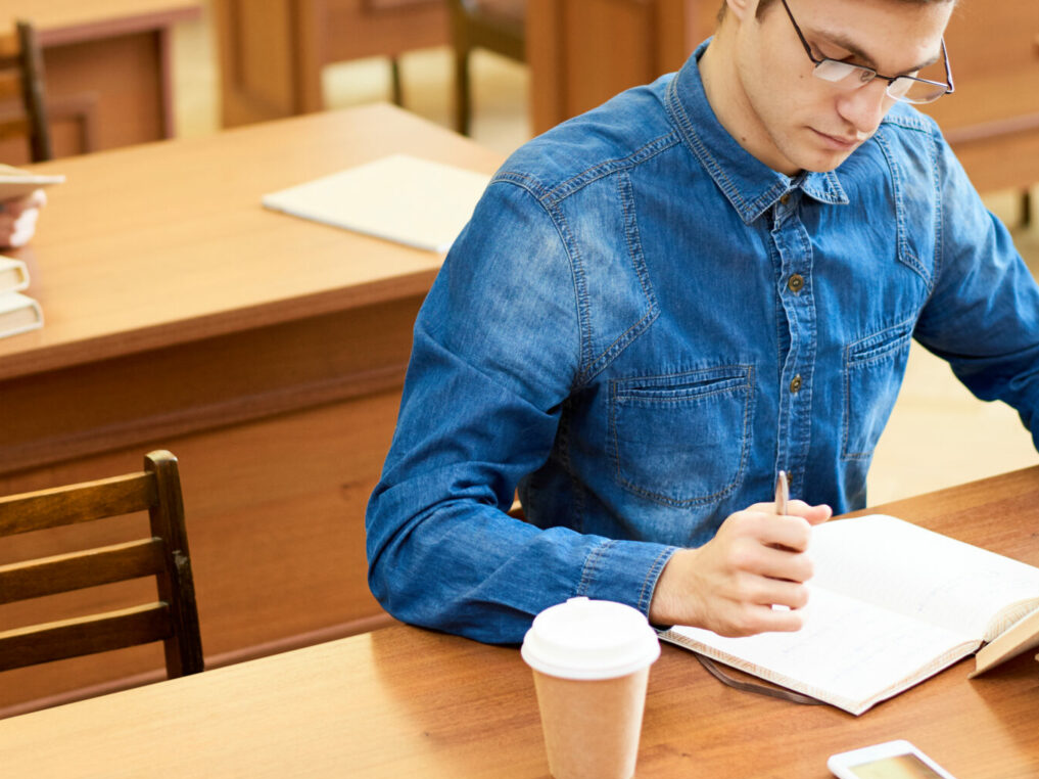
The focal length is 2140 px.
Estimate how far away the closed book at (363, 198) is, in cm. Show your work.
Opposite edges: (266, 195), (453, 242)
True size: about 22.9 cm
Size in pixels = sqrt((453 - 266)^2 + (242 - 195)^2) = 193 px
Depth = focal length * true size / size in pixels = 2140 * 22.9 / 193 = 253.9 cm
